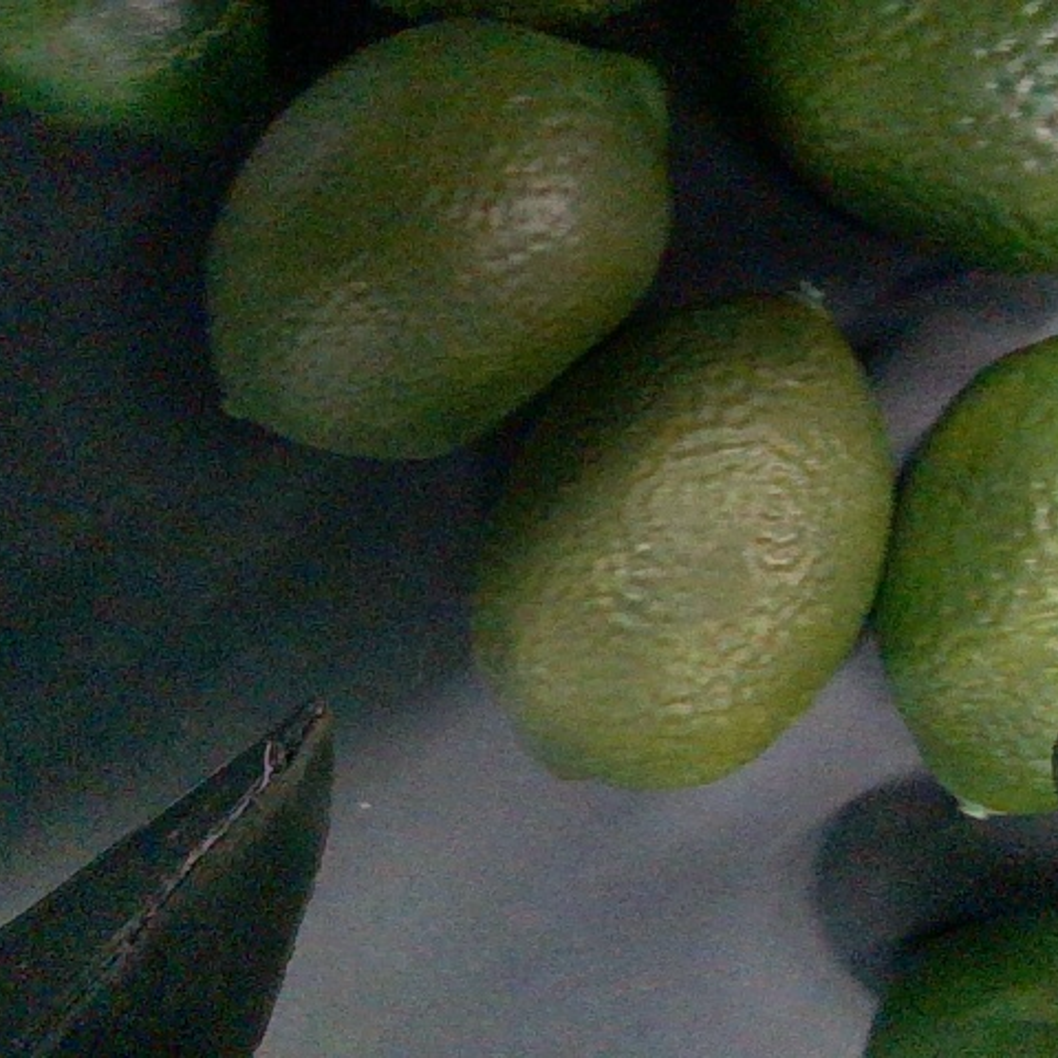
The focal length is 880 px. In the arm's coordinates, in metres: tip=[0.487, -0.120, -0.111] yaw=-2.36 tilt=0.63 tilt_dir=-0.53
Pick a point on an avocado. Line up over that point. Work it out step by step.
Avocado: at (686, 541)
Where the gripper would land: (714, 705)
Error right in the image ≈ -0.004 m
Error up in the image ≈ 0.025 m
Image right, in the arm's axes = (cos(yaw), sin(yaw)) = (cos(-2.36), sin(-2.36)) = (-0.710, -0.704)
Image up, in the arm's axes = (-sin(yaw), cos(yaw)) = (0.704, -0.710)
Move = error right · image right + error up · image up = -0.004 · (-0.710, -0.704) + 0.025 · (0.704, -0.710) = (0.020, -0.015) m
Target = tip + move = (0.487, -0.120) + (0.020, -0.015) = (0.507, -0.135) m
Distance to move = √(0.020² + (-0.015)²) = 0.025 m
Lined up to begin with (within 0.02 m)? 0.025 ≥ 0.02, so no
